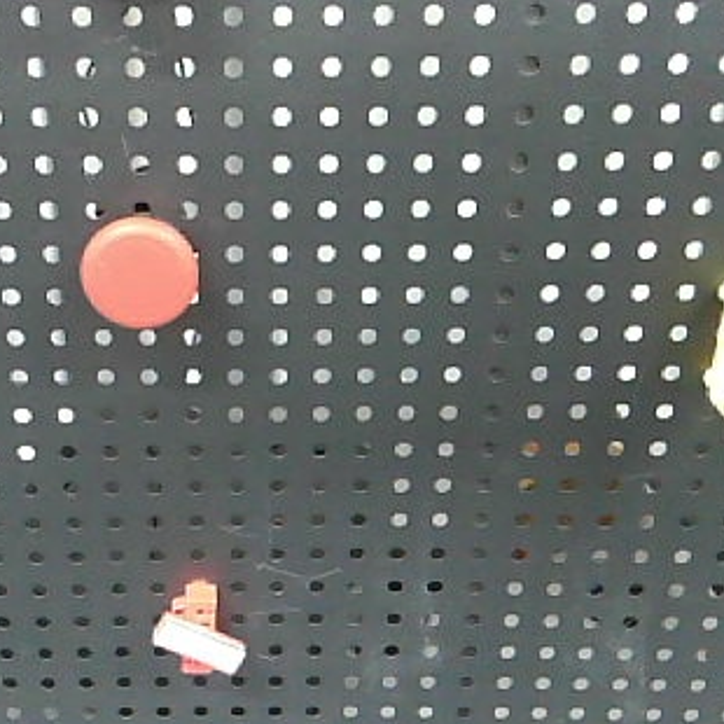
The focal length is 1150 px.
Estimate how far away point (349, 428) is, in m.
0.43
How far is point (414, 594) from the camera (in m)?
0.46
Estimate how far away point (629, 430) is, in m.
0.43
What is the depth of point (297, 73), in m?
0.37
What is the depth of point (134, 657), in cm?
47.5
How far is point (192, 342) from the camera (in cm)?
41.3
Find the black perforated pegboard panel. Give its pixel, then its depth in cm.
(36, 379), 41.7 cm
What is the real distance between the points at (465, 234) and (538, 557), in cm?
13.8
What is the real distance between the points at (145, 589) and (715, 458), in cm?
22.6
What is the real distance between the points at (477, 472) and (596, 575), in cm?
6.9
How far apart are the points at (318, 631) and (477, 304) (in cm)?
15.3
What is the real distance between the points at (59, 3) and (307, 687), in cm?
28.5
